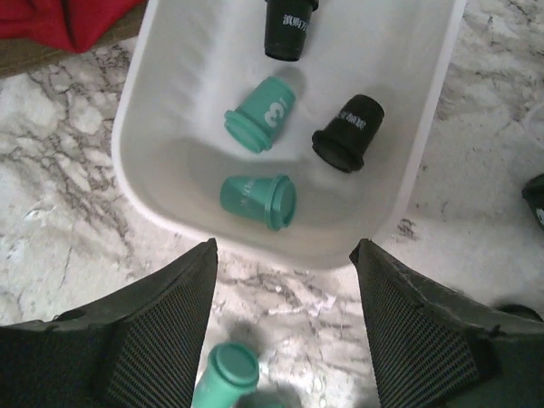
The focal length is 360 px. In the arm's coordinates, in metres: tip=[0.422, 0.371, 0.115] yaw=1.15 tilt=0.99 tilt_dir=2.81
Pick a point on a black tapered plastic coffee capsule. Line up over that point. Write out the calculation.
Black tapered plastic coffee capsule: pixel (341, 144)
Where the gripper would land: (290, 250)
Offset right in the picture ≈ 0.026 m
Offset up in the picture ≈ 0.061 m
Picture right, in the arm's axes = (cos(yaw), sin(yaw)) = (cos(1.15), sin(1.15)) = (0.408, 0.913)
Picture up, in the arm's axes = (-sin(yaw), cos(yaw)) = (-0.913, 0.408)
Move = offset right · picture right + offset up · picture up = 0.026 · (0.408, 0.913) + 0.061 · (-0.913, 0.408) = (-0.045, 0.049) m
Target = tip + move = (0.422, 0.371) + (-0.045, 0.049) = (0.377, 0.420) m
Distance to move = √((-0.045)² + 0.049²) = 0.067 m
Lined up already (within 0.02 m)? 0.067 ≥ 0.02, so no
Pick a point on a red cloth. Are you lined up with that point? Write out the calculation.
Red cloth: pixel (67, 19)
Where the gripper would land: (290, 250)
Offset right in the picture ≈ -0.168 m
Offset up in the picture ≈ 0.166 m
Picture right, in the arm's axes = (cos(yaw), sin(yaw)) = (cos(1.15), sin(1.15)) = (0.408, 0.913)
Picture up, in the arm's axes = (-sin(yaw), cos(yaw)) = (-0.913, 0.408)
Move = offset right · picture right + offset up · picture up = -0.168 · (0.408, 0.913) + 0.166 · (-0.913, 0.408) = (-0.220, -0.086) m
Target = tip + move = (0.422, 0.371) + (-0.220, -0.086) = (0.202, 0.285) m
Distance to move = √((-0.220)² + (-0.086)²) = 0.236 m
Lined up (within 0.02 m)? 0.236 ≥ 0.02, so no
